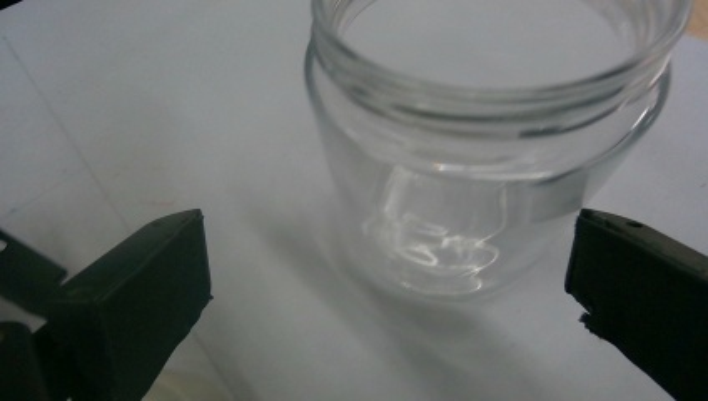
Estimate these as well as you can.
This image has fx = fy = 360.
Input: what's the real distance the spot at x=667, y=266 to the spot at x=601, y=106
Output: ~16.4 centimeters
Input: Tell me how far into the scene the spot at x=667, y=266 sits, measured from the camera.
Output: ~6.5 centimeters
Input: please estimate depth for the spot at x=595, y=142
Output: ~18.4 centimeters
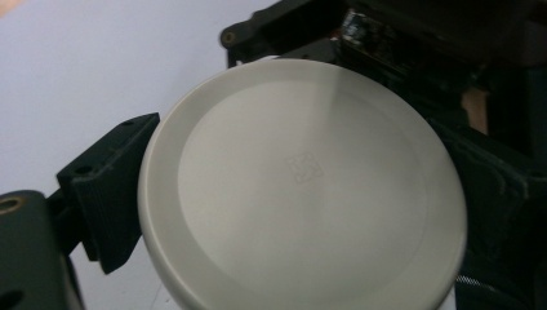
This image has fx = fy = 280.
Input: what's the real distance the spot at x=223, y=173 to the spot at x=334, y=173
Output: ~2.8 centimeters
Input: Tell me how far into the scene the spot at x=305, y=163 sits, measured from the camera.
Output: ~7.3 centimeters
Input: please estimate depth for the spot at x=128, y=262
Output: ~19.8 centimeters
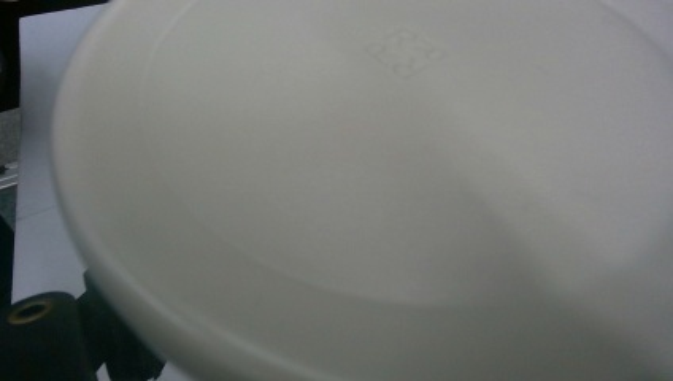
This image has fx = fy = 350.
Input: what's the real distance the spot at x=38, y=203 to the spot at x=23, y=288
Output: ~5.6 centimeters
Input: Tell me how far into the scene the spot at x=29, y=250 sits, measured from the camera.
Output: ~19.3 centimeters
Input: please estimate depth for the spot at x=38, y=203
Output: ~21.1 centimeters
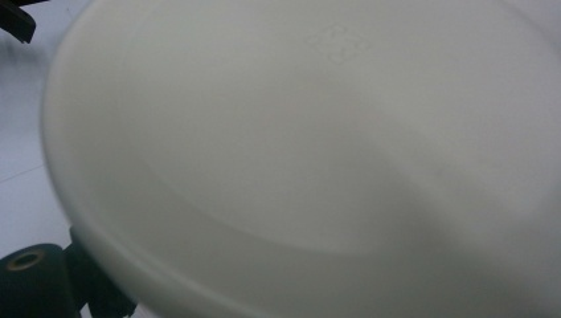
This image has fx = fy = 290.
Input: what's the real distance the spot at x=46, y=36 to the spot at x=37, y=52
Output: ~2.6 centimeters
Input: Tell me how far into the scene the spot at x=27, y=58 sits, measured from the camera.
Output: ~27.5 centimeters
Input: please estimate depth for the spot at x=53, y=31
Output: ~29.9 centimeters
